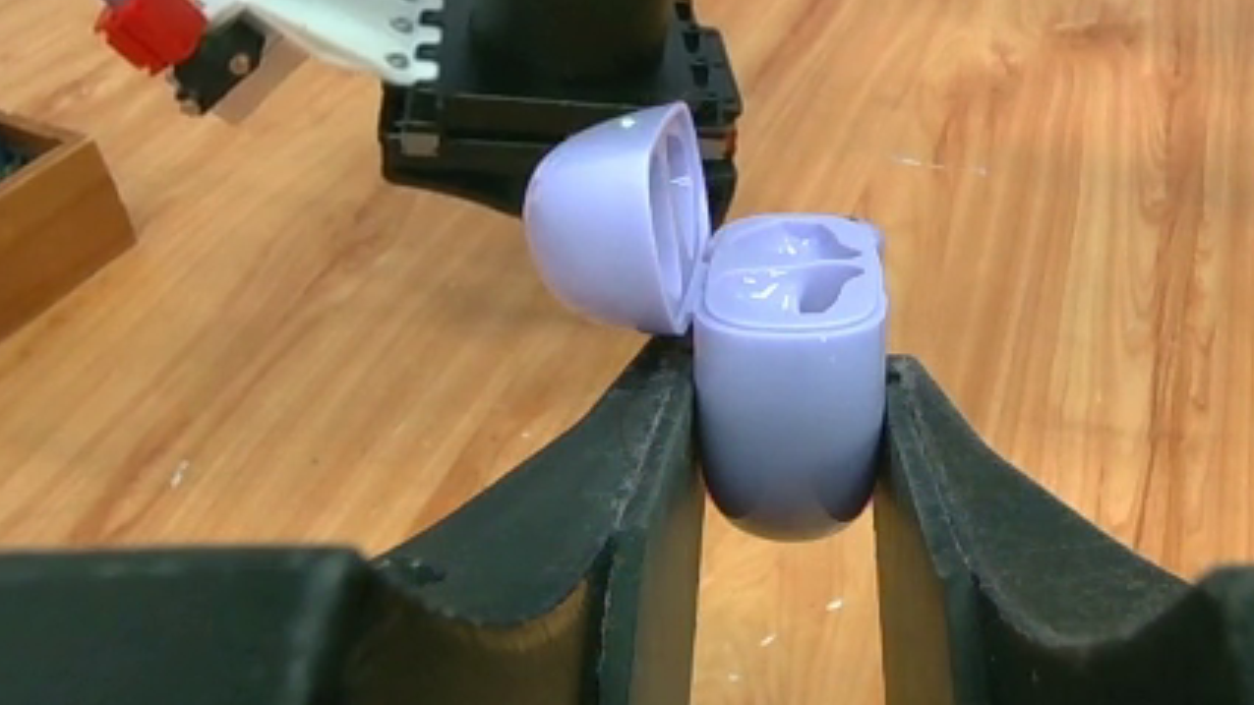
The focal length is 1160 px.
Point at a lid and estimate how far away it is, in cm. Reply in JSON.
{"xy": [618, 225], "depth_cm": 11.3}
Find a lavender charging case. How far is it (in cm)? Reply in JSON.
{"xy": [783, 302], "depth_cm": 11.9}
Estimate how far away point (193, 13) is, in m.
0.295
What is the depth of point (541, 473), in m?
0.096
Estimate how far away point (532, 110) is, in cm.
30.6
